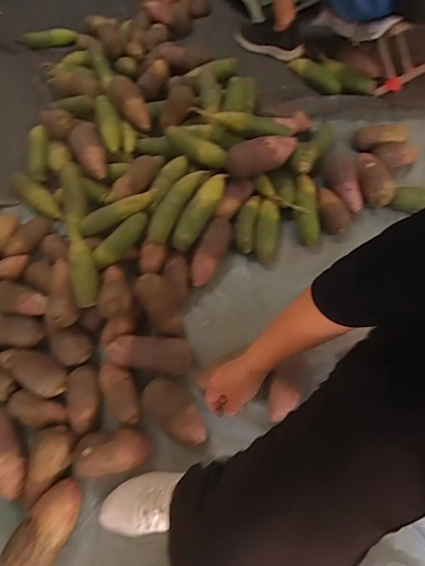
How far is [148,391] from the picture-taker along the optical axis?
2.161 ft

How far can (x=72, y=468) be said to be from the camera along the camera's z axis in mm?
642

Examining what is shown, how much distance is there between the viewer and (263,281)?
0.81m

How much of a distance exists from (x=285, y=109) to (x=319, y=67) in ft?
0.69

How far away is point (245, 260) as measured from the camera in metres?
0.83

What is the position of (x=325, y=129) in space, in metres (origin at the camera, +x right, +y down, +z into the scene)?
(0.347, -0.469, 1.033)

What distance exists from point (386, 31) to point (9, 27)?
1.66 metres

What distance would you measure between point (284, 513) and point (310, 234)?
65.6 centimetres

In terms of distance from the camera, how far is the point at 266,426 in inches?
26.26

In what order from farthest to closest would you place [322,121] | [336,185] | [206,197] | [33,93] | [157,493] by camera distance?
[33,93] → [322,121] → [336,185] → [206,197] → [157,493]

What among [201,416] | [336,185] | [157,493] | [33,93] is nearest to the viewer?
[157,493]

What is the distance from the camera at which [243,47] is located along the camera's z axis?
123.2cm

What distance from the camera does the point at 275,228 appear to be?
0.85 meters

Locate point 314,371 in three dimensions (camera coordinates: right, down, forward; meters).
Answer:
(0.220, 0.190, 0.728)

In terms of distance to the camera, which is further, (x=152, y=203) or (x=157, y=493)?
(x=152, y=203)

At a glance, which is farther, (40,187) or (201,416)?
(40,187)

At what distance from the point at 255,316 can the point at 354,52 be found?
896 millimetres

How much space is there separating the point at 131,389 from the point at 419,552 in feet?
1.97

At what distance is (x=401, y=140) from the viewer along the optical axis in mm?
931

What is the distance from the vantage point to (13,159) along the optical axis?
103.1 cm

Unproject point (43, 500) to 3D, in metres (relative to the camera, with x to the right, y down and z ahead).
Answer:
(-0.298, 0.382, 0.594)

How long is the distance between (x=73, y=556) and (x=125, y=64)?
1.23 meters
